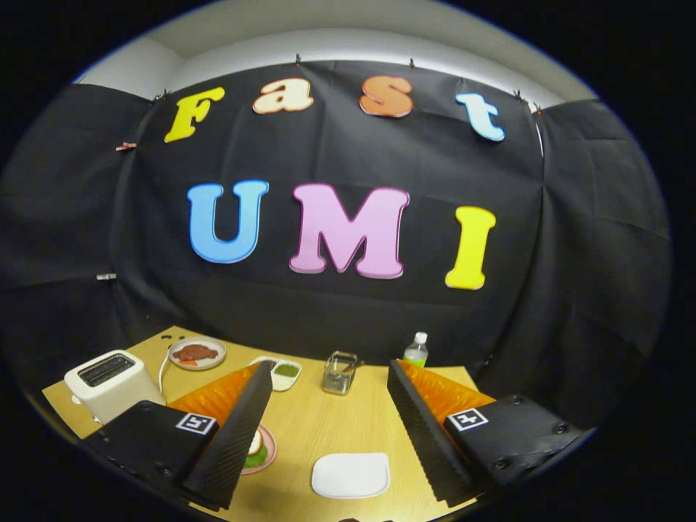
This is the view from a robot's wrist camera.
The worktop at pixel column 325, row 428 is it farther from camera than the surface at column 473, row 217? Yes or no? no
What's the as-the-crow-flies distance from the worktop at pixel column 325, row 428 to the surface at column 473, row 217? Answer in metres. 0.816 meters
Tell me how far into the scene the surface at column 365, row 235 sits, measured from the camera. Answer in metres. 0.730 meters
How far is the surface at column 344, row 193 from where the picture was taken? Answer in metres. 0.715 meters
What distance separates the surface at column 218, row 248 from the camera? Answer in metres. 0.757 meters
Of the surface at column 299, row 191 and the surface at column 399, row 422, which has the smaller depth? the surface at column 399, row 422
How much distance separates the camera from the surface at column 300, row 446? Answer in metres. 0.338 meters
